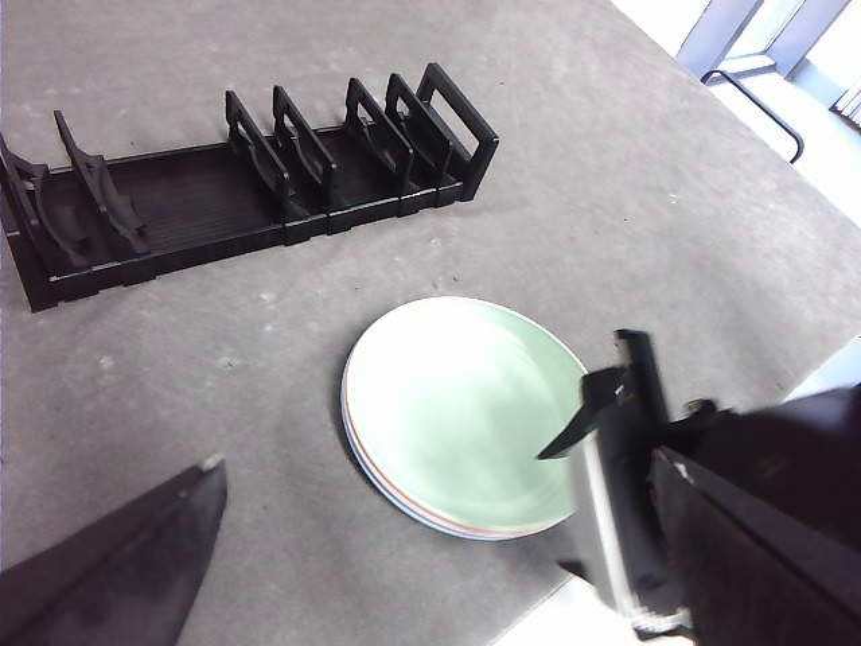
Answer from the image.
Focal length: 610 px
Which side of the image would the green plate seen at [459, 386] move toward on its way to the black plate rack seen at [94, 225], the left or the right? left
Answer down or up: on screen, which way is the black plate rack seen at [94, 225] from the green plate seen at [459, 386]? up
